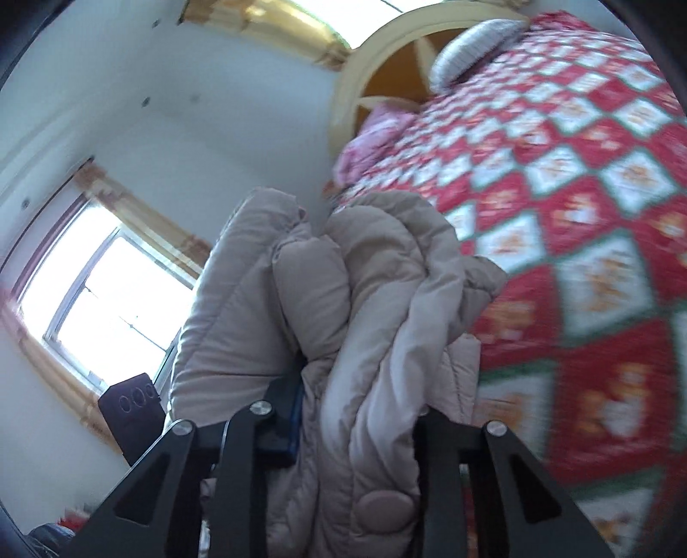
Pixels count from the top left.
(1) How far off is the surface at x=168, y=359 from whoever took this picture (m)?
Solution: Approx. 1.510 m.
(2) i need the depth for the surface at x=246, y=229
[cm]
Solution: Approx. 12.5 cm.
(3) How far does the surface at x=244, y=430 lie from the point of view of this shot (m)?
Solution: Approx. 0.067 m.
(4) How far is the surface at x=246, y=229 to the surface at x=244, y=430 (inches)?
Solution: Approx. 3.7 in.
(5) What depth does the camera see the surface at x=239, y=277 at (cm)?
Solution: Approx. 11.8 cm.
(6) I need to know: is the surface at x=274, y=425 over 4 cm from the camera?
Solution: Yes.
